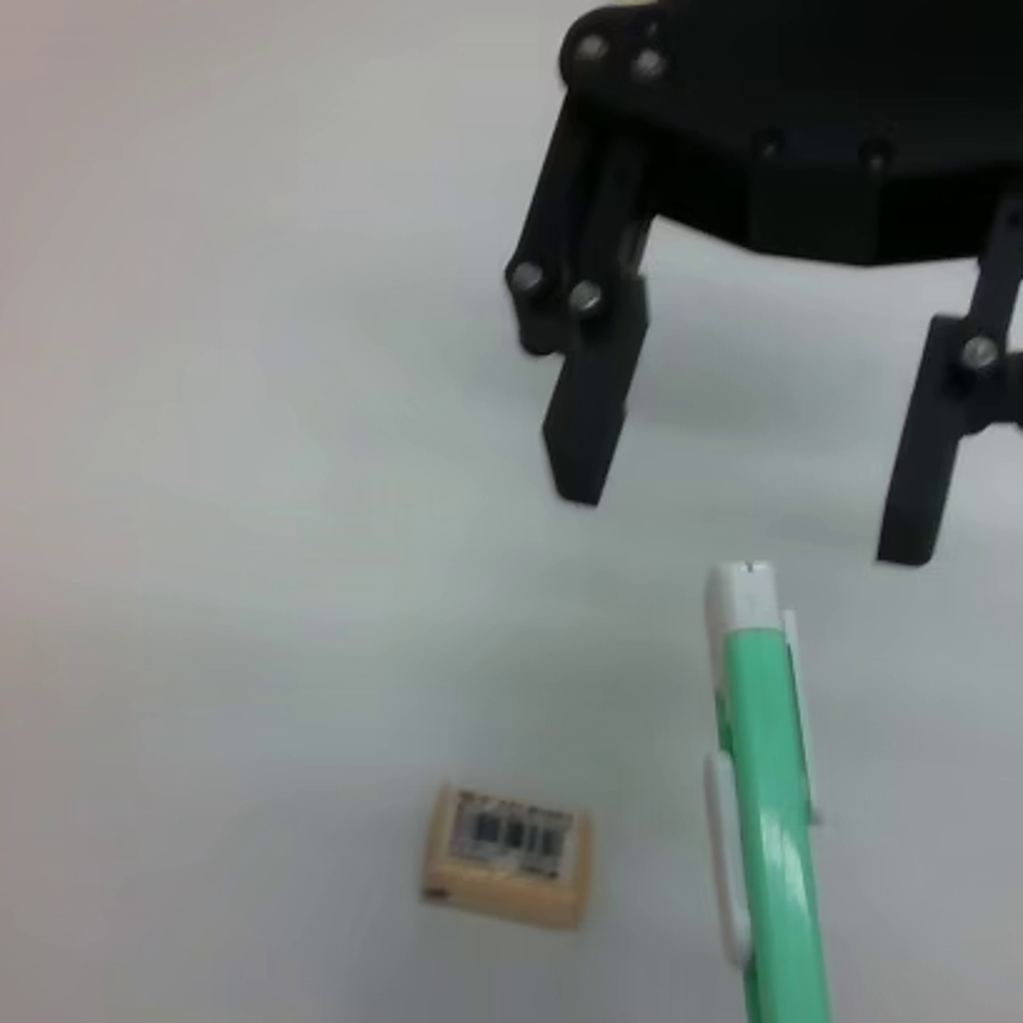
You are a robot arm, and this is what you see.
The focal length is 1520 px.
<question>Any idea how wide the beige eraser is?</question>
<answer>It's about 0.9 inches across.</answer>
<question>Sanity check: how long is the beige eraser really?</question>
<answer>Roughly 1.3 inches at its longest.</answer>
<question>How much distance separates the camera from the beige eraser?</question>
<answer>It's about 12.0 inches away.</answer>
